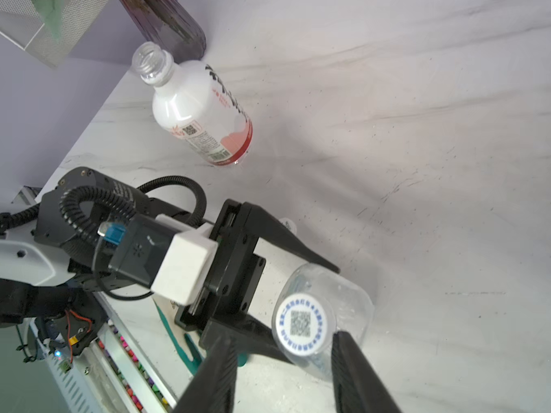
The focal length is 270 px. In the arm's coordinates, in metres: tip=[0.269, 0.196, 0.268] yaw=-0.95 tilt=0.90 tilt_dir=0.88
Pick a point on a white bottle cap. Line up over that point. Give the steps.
White bottle cap: at (303, 332)
Spot straight below the gripper: (317, 337)
Gap right in the image ≈ -0.007 m
Gap up in the image ≈ 0.002 m
Image right, in the arm's axes = (cos(yaw), sin(yaw)) = (cos(-0.95), sin(-0.95)) = (0.582, -0.813)
Image up, in the arm's axes = (-sin(yaw), cos(yaw)) = (0.813, 0.582)
Move = gap right × image right + gap up × image up = -0.007 × (0.582, -0.813) + 0.002 × (0.813, 0.582) = (-0.002, 0.007) m
Goal = tip + move = (0.269, 0.196) + (-0.002, 0.007) = (0.267, 0.203) m
Distance to move = √((-0.002)² + 0.007²) = 0.007 m
Lined up before the move (within 0.02 m)? 0.007 < 0.02, so yes
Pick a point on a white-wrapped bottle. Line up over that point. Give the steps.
White-wrapped bottle: at (197, 111)
Spot straight below the gripper: (317, 337)
Gap right in the image ≈ -0.107 m
Gap up in the image ≈ 0.171 m
Image right, in the arm's axes = (cos(yaw), sin(yaw)) = (cos(-0.95), sin(-0.95)) = (0.582, -0.813)
Image up, in the arm's axes = (-sin(yaw), cos(yaw)) = (0.813, 0.582)
Move = gap right × image right + gap up × image up = -0.107 × (0.582, -0.813) + 0.171 × (0.813, 0.582) = (0.077, 0.187) m
Goal = tip + move = (0.269, 0.196) + (0.077, 0.187) = (0.346, 0.383) m
Distance to move = √(0.077² + 0.187²) = 0.202 m
Lined up before the move (within 0.02 m)? 0.202 ≥ 0.02, so no
